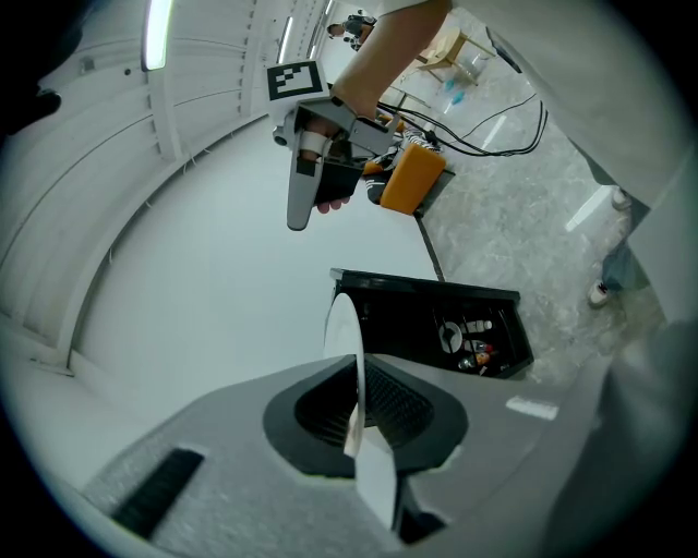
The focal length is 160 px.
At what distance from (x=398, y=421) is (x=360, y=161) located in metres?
0.249

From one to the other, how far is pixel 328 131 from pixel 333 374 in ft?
0.705

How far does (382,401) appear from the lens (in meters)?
0.082

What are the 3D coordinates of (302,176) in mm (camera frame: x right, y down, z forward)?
(-49, -103, 148)

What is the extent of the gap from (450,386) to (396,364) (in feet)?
0.120

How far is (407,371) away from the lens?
0.263 feet

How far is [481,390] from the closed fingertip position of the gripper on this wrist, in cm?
7.6

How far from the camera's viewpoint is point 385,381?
81mm

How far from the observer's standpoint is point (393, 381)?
75 millimetres

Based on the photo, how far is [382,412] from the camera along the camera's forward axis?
81 mm

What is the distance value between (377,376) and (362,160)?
22.3cm

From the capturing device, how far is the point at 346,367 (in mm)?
94

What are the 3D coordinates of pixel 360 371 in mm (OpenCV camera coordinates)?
(6, 63, 101)

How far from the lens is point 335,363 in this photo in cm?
9.5

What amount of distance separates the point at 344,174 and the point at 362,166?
0.029 meters

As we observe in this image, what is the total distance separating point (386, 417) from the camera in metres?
0.076

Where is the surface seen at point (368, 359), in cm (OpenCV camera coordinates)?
(1.1, 5.4, 10.1)

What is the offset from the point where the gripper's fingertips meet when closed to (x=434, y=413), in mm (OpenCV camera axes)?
(22, -4, -64)

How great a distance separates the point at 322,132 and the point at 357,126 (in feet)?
0.126

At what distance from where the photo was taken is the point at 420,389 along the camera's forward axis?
0.061 m
